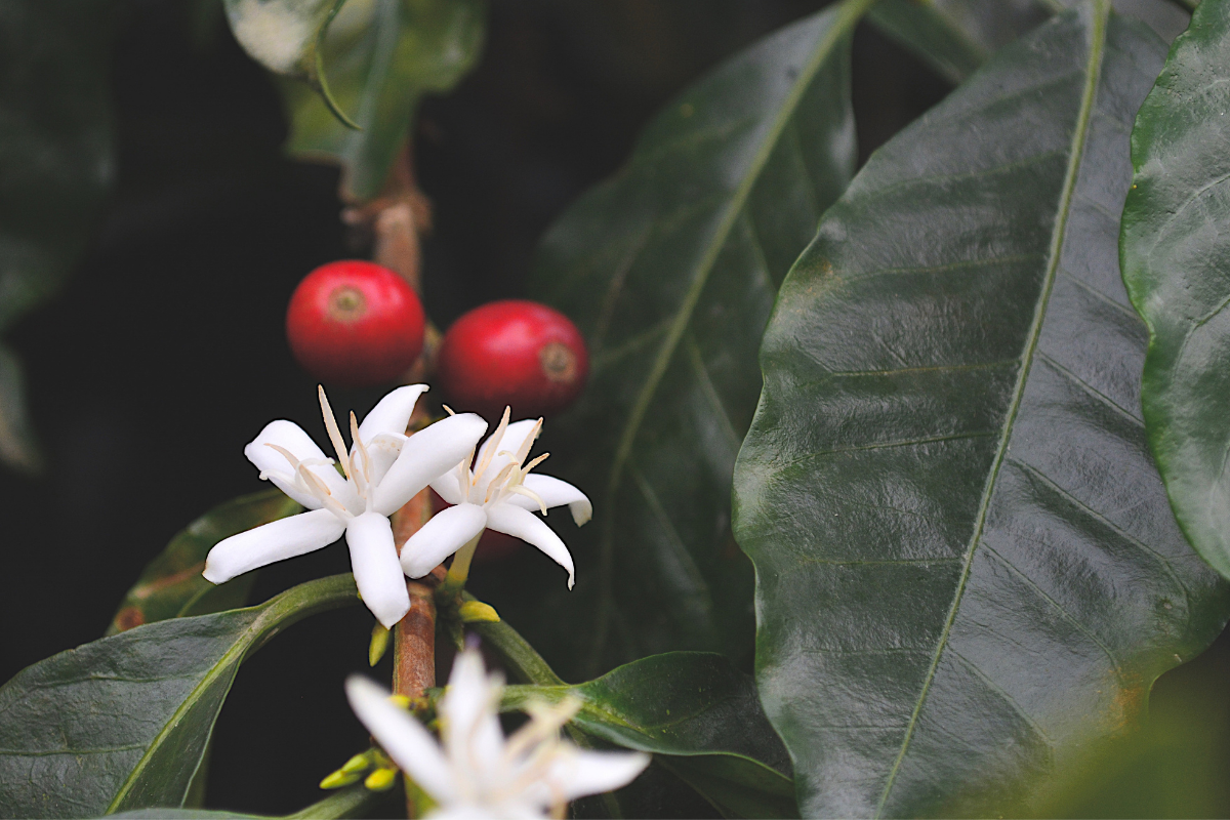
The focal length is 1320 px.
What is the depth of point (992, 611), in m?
0.11
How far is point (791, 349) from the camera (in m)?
0.12
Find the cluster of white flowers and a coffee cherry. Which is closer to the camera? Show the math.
Cluster of white flowers: pixel (392, 488), depth ~ 11.1 cm
Coffee cherry: pixel (513, 361), depth ~ 14.4 cm
Comparison: 11.1 < 14.4
Answer: cluster of white flowers
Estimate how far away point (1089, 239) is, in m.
0.13
